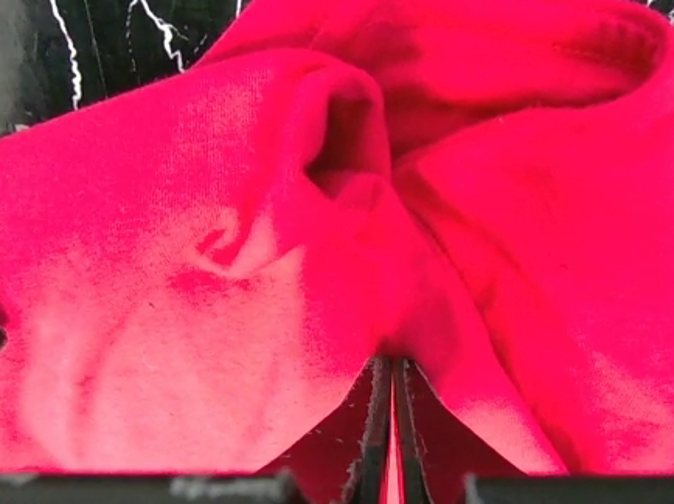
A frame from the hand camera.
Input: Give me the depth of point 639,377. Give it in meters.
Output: About 0.135 m.
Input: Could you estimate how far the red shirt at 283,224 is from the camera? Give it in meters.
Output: About 0.131 m.
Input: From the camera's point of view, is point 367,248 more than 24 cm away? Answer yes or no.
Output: No.
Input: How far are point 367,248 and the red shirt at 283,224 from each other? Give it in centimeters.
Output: About 1.9 cm.
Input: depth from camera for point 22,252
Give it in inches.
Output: About 6.0 in.
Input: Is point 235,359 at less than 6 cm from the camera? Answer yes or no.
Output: No.
